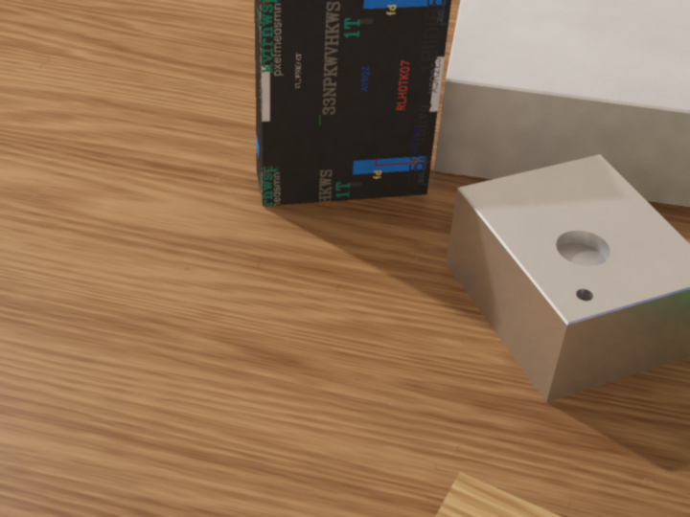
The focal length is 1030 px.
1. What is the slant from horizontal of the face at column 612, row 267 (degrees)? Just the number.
0
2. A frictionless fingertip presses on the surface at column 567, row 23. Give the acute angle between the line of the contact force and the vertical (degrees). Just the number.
0
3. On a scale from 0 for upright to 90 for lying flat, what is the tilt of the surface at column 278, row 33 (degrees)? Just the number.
0
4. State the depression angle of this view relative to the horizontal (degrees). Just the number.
42
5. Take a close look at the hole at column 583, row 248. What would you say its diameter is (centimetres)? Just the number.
1.7
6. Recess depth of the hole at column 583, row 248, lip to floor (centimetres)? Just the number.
0.5
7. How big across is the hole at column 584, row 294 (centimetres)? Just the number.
0.5
